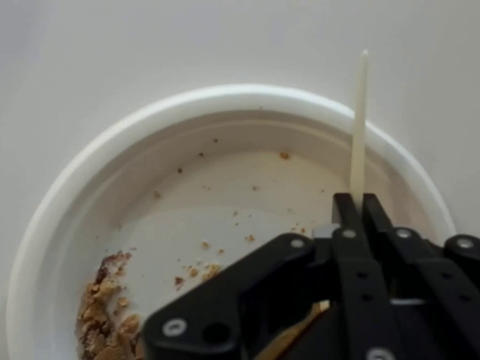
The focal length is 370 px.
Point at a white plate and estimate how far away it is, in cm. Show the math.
Pixel: (100, 215)
Edges: (9, 286), (347, 107)
Apparent size = sqrt((347 - 9)^2 + (286 - 107)^2) = 382 px
Real size: about 17.5 cm
Distance from the camera = focal length * real size / apparent size = 370 * 17.5 / 382 = 17.0 cm
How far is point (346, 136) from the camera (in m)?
0.184
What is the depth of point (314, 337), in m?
0.085
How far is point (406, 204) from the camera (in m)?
0.197
